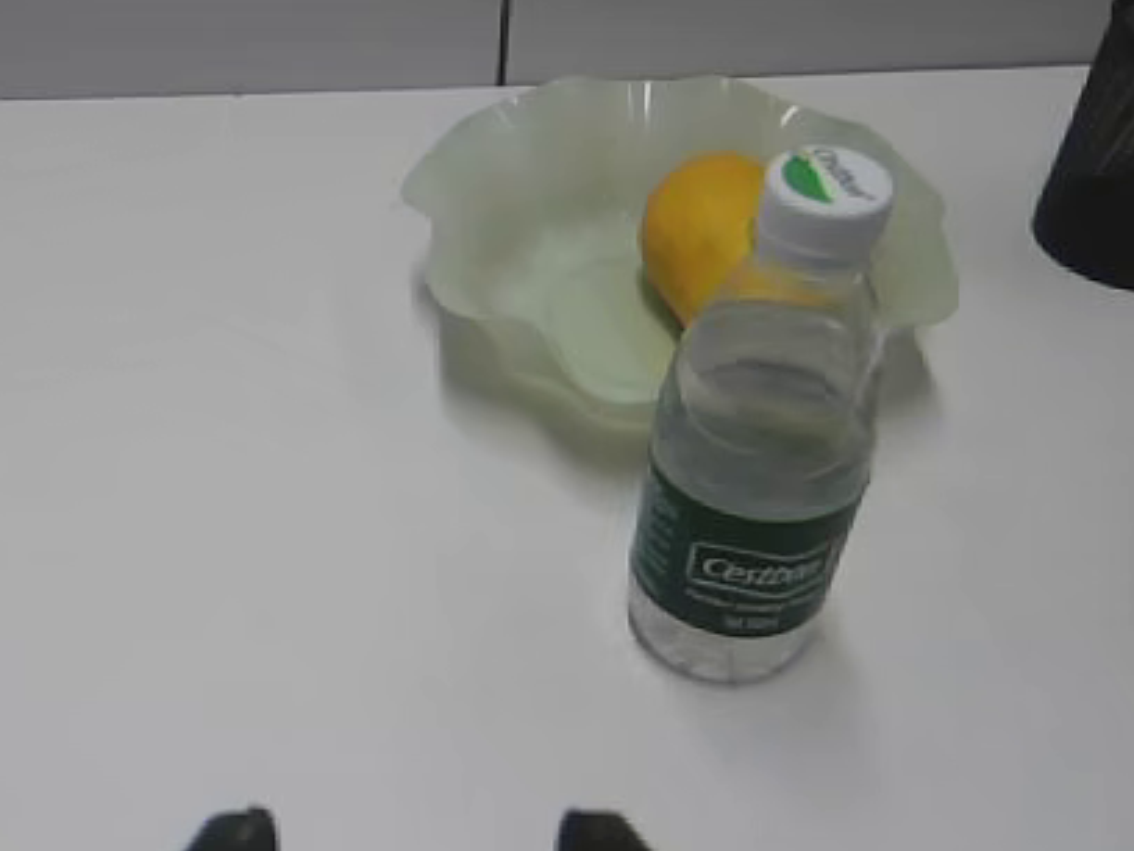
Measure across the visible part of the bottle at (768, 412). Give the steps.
Actual size ≈ 5.7 cm
Edge pixels: (662, 393), (872, 431)
Size in the image = √((872 - 662)² + (431 - 393)²) = 213 px
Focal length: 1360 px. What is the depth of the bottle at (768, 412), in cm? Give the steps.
Distance = focal length · actual size / size in the image = 1360 · 5.7 / 213 = 36.4 cm
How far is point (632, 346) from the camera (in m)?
0.556
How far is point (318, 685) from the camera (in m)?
0.440
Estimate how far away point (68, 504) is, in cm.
49.5
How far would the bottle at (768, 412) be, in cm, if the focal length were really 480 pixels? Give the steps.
Distance = focal length · actual size / size in the image = 480 · 5.7 / 213 = 12.8 cm
